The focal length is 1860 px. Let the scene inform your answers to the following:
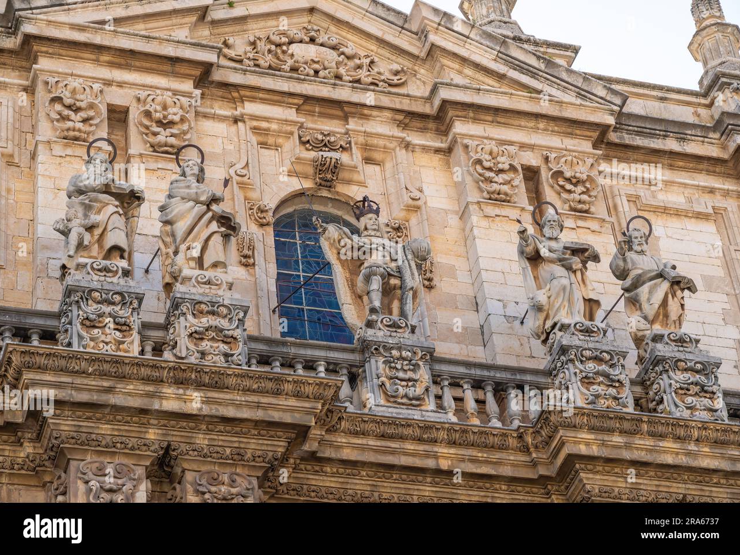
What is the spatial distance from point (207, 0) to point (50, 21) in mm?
2296

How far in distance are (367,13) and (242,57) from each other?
198 cm

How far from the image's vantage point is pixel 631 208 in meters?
24.7

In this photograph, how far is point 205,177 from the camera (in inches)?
888

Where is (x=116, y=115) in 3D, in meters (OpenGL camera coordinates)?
(-3.11, 1.99, -22.81)

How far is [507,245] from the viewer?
23046 millimetres

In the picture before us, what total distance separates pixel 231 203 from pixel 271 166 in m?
1.08

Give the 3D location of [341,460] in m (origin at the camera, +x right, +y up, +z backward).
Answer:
(-0.29, -1.85, -18.84)

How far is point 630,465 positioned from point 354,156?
637cm

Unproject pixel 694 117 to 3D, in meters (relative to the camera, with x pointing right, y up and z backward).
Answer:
(4.60, 2.27, -26.34)

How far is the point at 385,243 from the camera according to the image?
68.0 feet

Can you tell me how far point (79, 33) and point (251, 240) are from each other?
3464mm

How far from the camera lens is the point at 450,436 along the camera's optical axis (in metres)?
19.2

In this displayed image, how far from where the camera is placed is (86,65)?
22908 mm

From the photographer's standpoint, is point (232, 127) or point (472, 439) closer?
point (472, 439)

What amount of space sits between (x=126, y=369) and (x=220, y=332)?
4.05 feet

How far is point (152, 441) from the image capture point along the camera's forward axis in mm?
17783

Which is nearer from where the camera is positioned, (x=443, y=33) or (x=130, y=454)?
(x=130, y=454)

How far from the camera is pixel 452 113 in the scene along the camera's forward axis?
24.4 metres

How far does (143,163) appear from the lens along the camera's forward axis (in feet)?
72.9

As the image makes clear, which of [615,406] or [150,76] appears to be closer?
[615,406]
